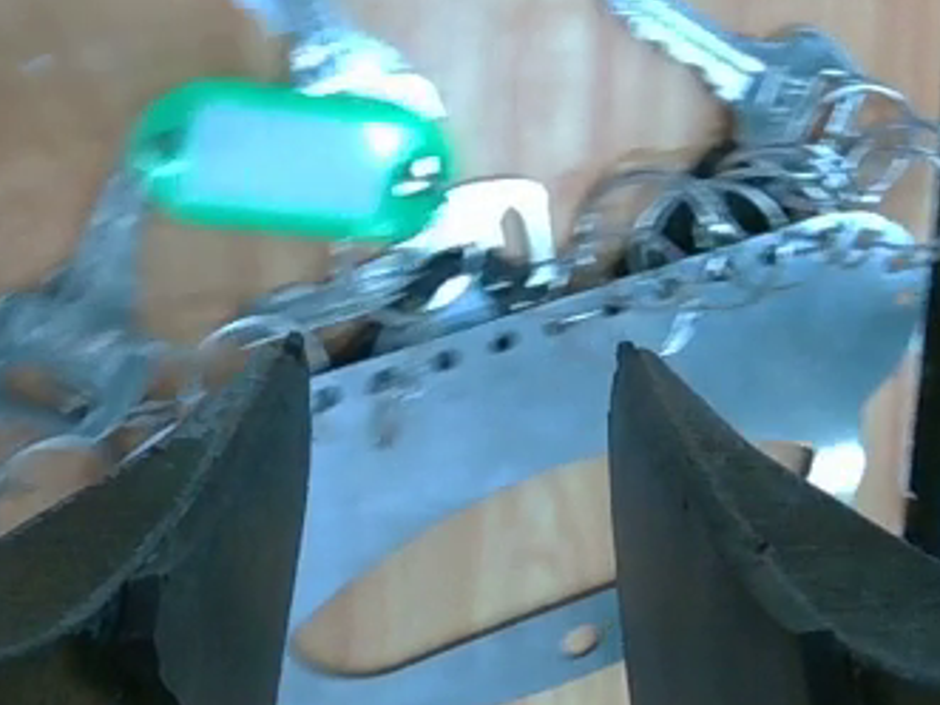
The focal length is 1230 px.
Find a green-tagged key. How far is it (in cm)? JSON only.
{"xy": [259, 157], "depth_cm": 18.0}
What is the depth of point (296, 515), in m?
0.13
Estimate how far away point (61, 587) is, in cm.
7.8
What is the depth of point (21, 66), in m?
0.17
